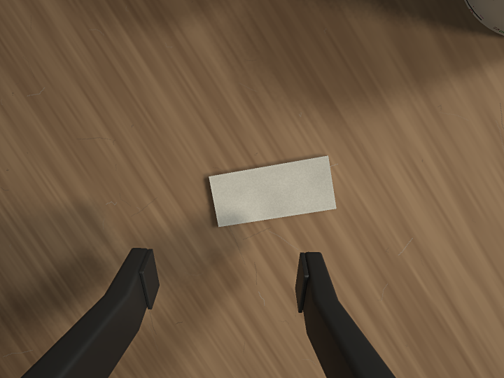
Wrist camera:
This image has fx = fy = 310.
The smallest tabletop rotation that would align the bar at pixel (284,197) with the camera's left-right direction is 10°.
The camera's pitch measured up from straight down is 9°.
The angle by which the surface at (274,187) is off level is 0°.
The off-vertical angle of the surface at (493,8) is 8°.
